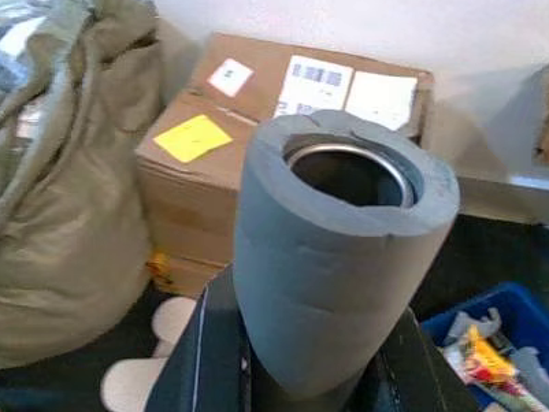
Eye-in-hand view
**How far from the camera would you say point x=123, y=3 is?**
0.839 metres

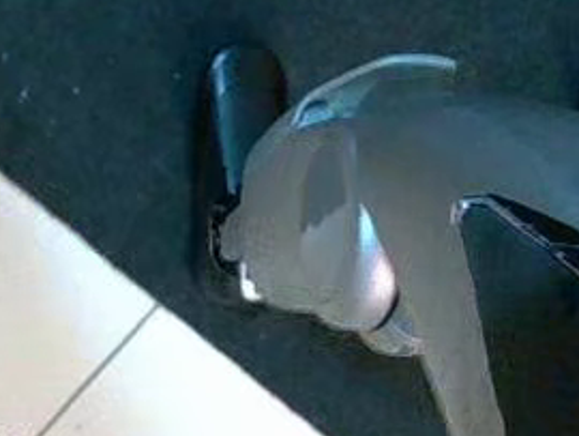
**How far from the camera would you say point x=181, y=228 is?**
0.678 metres

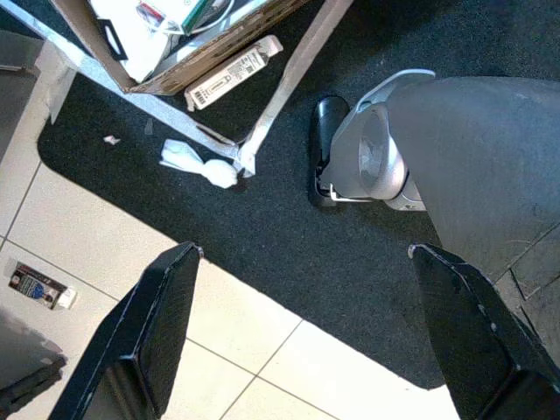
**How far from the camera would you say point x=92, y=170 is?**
0.633 metres

